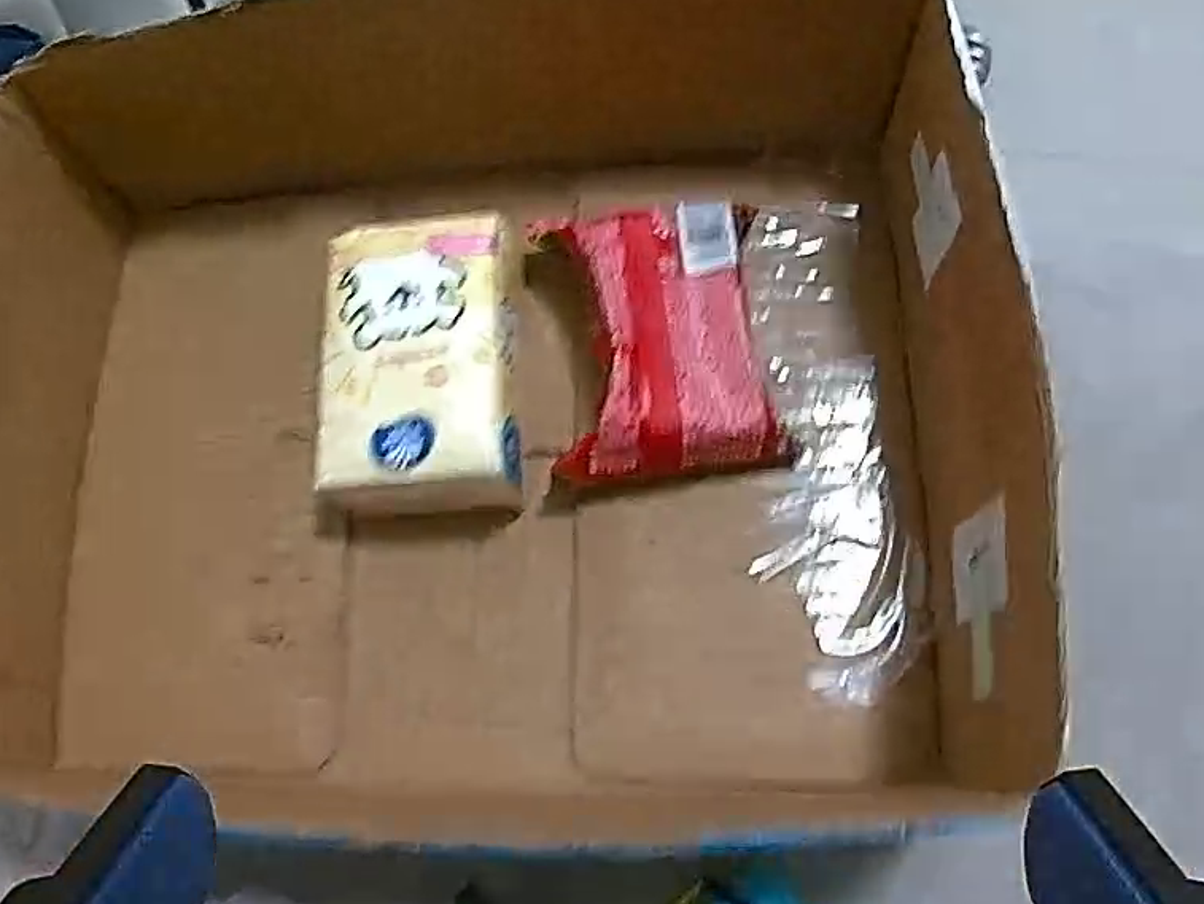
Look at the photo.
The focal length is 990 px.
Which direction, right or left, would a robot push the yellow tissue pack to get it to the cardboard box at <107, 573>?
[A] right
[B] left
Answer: [B]
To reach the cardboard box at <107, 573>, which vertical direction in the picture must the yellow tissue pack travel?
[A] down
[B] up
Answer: [A]
